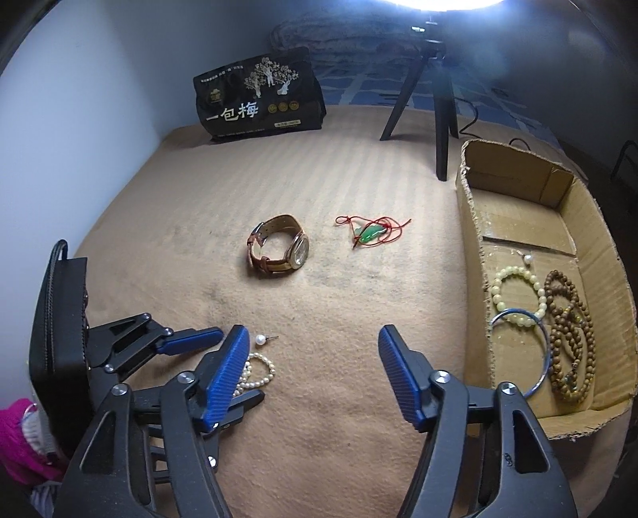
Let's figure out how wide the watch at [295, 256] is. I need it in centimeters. That'd be about 5.8 cm.
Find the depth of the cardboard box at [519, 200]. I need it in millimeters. I'd estimate 207 mm.
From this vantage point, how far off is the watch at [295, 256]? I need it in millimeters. 214 mm, roughly.
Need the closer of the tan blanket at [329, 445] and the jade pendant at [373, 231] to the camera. The nearer one is the tan blanket.
